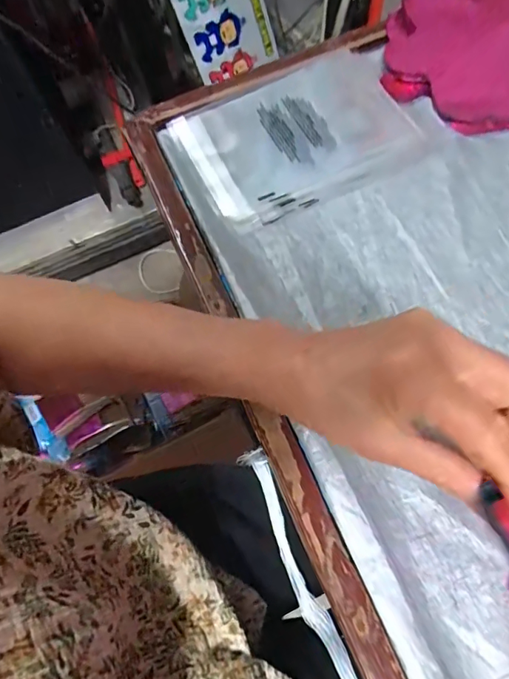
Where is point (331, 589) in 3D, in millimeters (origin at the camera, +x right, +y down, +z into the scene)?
(44, 143, 267)

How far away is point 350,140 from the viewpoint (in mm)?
422

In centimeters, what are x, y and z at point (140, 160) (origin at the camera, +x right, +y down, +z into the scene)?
(-10.2, -16.1, 42.2)

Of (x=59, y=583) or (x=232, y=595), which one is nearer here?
(x=59, y=583)

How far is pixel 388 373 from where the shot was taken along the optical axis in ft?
0.695

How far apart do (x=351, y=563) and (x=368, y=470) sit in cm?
5.8

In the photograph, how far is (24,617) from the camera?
21.5cm

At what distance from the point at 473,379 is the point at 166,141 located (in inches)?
13.71

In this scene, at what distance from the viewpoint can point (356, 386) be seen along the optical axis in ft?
0.741

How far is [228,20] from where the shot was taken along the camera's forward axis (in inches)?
38.67

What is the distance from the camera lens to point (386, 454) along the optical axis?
9.33 inches

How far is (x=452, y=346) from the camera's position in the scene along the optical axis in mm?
217

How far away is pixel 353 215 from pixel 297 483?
0.735ft

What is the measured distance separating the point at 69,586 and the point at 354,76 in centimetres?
46.7

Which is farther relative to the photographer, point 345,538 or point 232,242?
point 232,242

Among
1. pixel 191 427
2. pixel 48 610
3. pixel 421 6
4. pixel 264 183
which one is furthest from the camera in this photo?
pixel 191 427

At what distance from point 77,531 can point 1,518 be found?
0.180ft

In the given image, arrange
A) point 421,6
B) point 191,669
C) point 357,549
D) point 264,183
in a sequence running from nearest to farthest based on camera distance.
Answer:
point 357,549 < point 191,669 < point 264,183 < point 421,6

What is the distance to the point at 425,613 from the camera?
265 mm

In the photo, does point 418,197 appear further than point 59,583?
Yes

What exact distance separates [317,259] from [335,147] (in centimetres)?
12.0

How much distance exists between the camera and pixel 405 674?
25.1 centimetres

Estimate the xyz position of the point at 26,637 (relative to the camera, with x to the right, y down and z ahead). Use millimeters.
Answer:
(-102, 133, 209)
